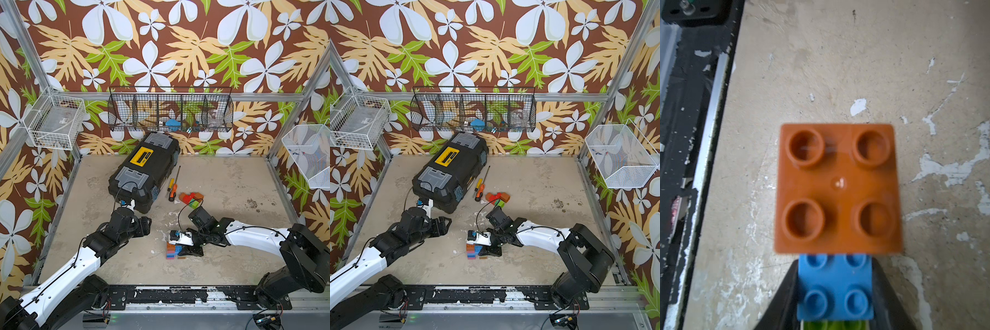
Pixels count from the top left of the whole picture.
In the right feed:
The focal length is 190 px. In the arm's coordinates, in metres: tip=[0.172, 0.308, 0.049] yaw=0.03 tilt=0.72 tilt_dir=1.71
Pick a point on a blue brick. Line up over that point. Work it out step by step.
Blue brick: at (834, 291)
Spot straight below the gripper: (833, 270)
Gap right in the picture ≈ 0.002 m
Gap up in the picture ≈ -0.003 m
Picture right, in the arm's axes = (cos(yaw), sin(yaw)) = (cos(0.03), sin(0.03)) = (1.000, 0.030)
Picture up, in the arm's axes = (-sin(yaw), cos(yaw)) = (-0.030, 1.000)
Move = gap right × picture right + gap up × picture up = 0.002 × (1.000, 0.030) + (-0.003) × (-0.030, 1.000) = (0.002, -0.003) m
New position = tip + move = (0.172, 0.308) + (0.002, -0.003) = (0.174, 0.305) m
Length of the move = √(0.002² + (-0.003)²) = 0.004 m
Lined up before moving (within 0.02 m)? 0.004 < 0.02, so yes
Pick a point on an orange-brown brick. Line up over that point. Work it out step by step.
Orange-brown brick: at (840, 188)
Spot straight below the gripper: (833, 270)
Gap right in the picture ≈ 0.006 m
Gap up in the picture ≈ 0.034 m
Picture right, in the arm's axes = (cos(yaw), sin(yaw)) = (cos(0.03), sin(0.03)) = (1.000, 0.030)
Picture up, in the arm's axes = (-sin(yaw), cos(yaw)) = (-0.030, 1.000)
Move = gap right × picture right + gap up × picture up = 0.006 × (1.000, 0.030) + 0.034 × (-0.030, 1.000) = (0.005, 0.034) m
New position = tip + move = (0.172, 0.308) + (0.005, 0.034) = (0.177, 0.342) m
Length of the move = √(0.005² + 0.034²) = 0.034 m
Lined up before moving (within 0.02 m)? 0.034 ≥ 0.02, so no
